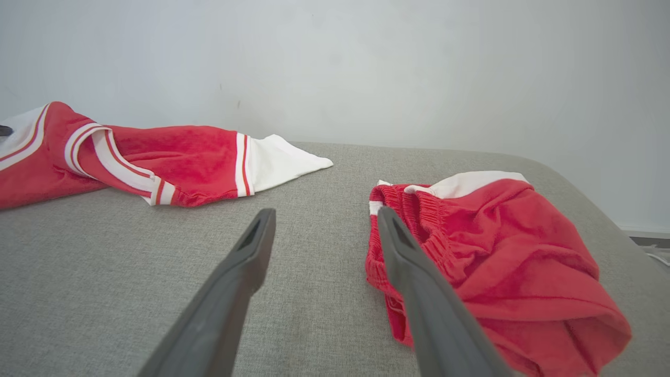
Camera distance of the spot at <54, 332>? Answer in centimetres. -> I'd estimate 15.5 centimetres.
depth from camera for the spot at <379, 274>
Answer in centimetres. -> The depth is 16.0 centimetres.
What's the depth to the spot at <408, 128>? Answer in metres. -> About 0.536 metres.
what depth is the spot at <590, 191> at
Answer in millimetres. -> The spot at <590, 191> sits about 586 millimetres away.
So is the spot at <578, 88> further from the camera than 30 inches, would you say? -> No.
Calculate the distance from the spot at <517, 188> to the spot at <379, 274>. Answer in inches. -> Just about 5.8 inches.
